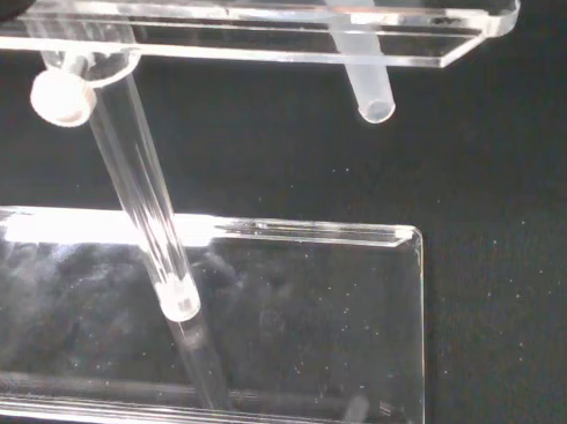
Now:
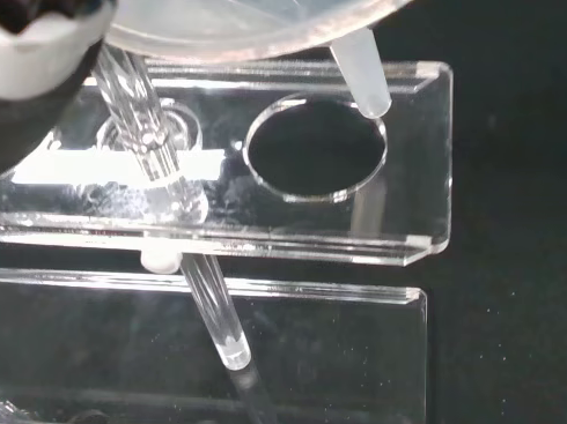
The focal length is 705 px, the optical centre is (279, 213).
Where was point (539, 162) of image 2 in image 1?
[551, 88]
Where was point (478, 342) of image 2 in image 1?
[487, 289]
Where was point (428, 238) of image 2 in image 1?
[484, 13]
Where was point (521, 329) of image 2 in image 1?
[539, 274]
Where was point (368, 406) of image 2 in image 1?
[349, 366]
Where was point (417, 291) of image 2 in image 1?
[409, 230]
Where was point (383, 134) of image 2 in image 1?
out of view
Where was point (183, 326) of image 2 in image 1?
[113, 270]
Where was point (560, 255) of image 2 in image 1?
out of view
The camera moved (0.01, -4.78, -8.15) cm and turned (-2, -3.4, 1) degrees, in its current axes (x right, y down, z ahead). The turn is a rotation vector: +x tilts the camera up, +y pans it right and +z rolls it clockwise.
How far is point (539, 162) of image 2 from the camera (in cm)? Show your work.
Match in image 1: (551, 88)
Lens distortion: small
With the camera's turn undone = (551, 88) rotated by (2, 3.4, -1) degrees = (600, 54)
Parallax in y = 54 - 162 = -108 px
Pixels from centre = 54 - 213 = -159 px
Depth = (focal length * move down - pixels from centre * move ahead) / parallax = (705 * (-4.78) - (-159) * (-8.15)) / (-108) = (-3369.9 - 1295.85) / (-108) = -4665.75 / (-108) = 43.2 cm
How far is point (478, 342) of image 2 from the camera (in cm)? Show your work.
Match in image 1: (487, 289)
Lens distortion: small
With the camera's turn undone = (487, 289) rotated by (2, 3.4, -1) degrees = (534, 261)
Parallax in y = 261 - 342 = -81 px
Pixels from centre = 261 - 213 = 48 px
Depth = (focal length * move down - pixels from centre * move ahead) / parallax = (705 * (-4.78) - 48 * (-8.15)) / (-81) = (-3369.9 - (-391.2)) / (-81) = -2978.7 / (-81) = 36.8 cm
